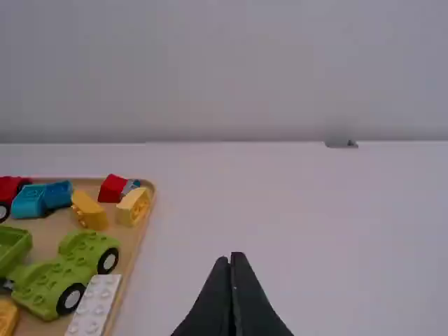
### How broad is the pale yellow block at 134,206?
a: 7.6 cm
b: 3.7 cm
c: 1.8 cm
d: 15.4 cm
b: 3.7 cm

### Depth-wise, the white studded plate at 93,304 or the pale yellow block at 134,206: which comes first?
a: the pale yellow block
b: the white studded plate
b: the white studded plate

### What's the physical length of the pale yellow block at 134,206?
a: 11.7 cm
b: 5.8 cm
b: 5.8 cm

